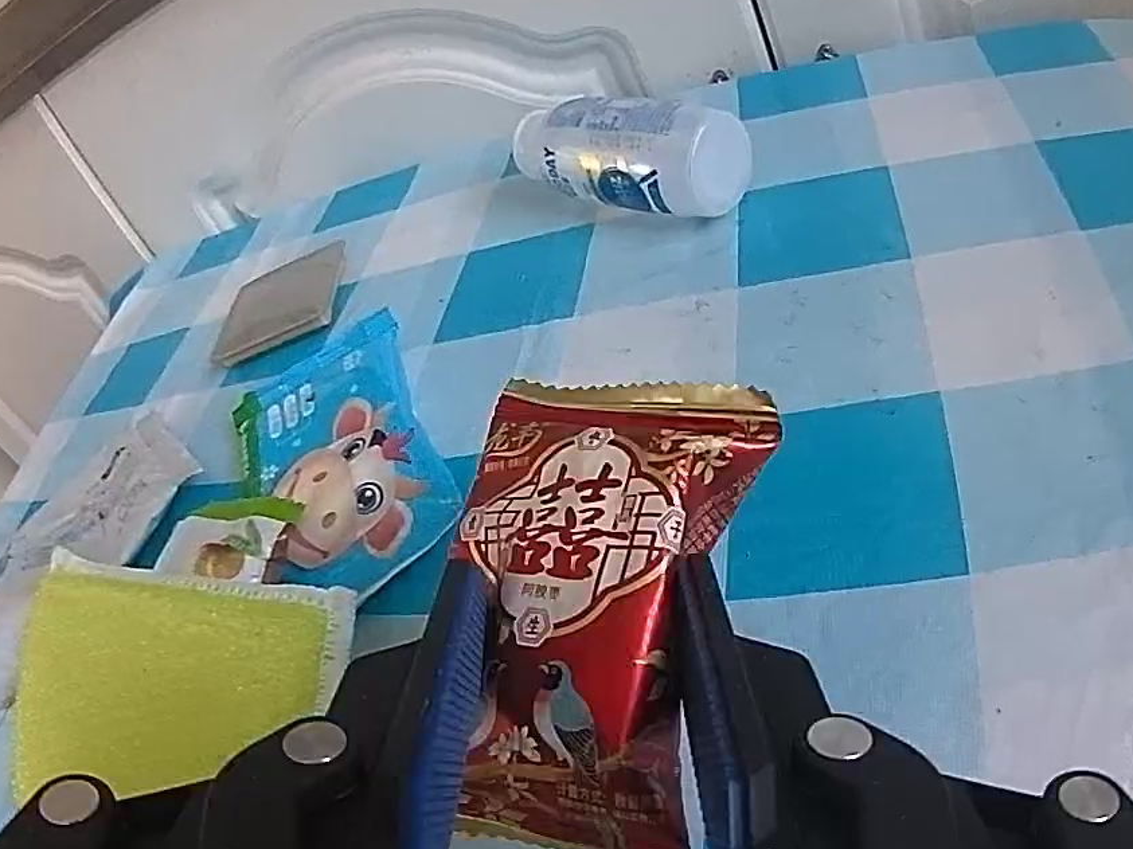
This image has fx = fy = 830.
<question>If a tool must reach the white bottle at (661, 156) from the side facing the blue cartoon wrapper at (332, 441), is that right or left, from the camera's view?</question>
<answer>left</answer>
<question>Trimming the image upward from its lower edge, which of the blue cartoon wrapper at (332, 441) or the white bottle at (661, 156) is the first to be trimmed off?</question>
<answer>the blue cartoon wrapper</answer>
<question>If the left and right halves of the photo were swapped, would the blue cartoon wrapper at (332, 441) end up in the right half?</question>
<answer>yes</answer>
